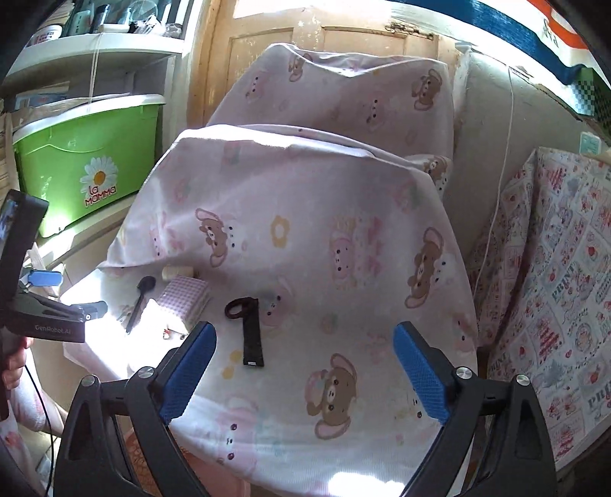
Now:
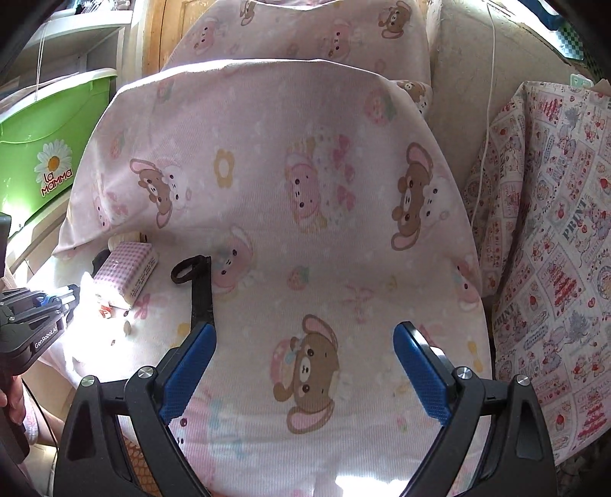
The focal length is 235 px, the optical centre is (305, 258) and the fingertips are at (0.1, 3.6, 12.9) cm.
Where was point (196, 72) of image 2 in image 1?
[262, 145]
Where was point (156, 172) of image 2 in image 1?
[218, 222]
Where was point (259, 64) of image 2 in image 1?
[317, 151]
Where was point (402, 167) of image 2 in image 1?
[419, 246]
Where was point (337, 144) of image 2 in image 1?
[372, 225]
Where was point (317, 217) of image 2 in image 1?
[350, 279]
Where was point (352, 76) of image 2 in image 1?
[389, 170]
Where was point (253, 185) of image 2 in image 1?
[303, 249]
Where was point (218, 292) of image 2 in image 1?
[264, 329]
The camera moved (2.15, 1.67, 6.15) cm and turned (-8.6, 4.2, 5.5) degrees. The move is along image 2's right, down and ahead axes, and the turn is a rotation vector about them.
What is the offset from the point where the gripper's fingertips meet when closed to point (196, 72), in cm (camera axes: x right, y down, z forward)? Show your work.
Same point in image 1: (262, 145)
Lens distortion: too large to triangulate
Depth by eye ≈ 14.3 cm
Right of the camera ≈ -9.7 cm
Down from the camera ≈ -16.5 cm
From the fingertips = (right, down, depth) - fingertips = (-9.7, -16.5, 14.3) - (0.1, 3.6, 12.9) = (-9.8, -20.1, 1.4) cm
Between the fingers? no
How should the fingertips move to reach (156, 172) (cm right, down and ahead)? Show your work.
Same point in image 1: (218, 222)
Lens distortion: too large to triangulate
Depth by eye ≈ 19.8 cm
Right of the camera ≈ -15.6 cm
Down from the camera ≈ -9.0 cm
From the fingertips = (right, down, depth) - fingertips = (-15.6, -9.0, 19.8) - (0.1, 3.6, 12.9) = (-15.7, -12.6, 6.9) cm
Between the fingers? no
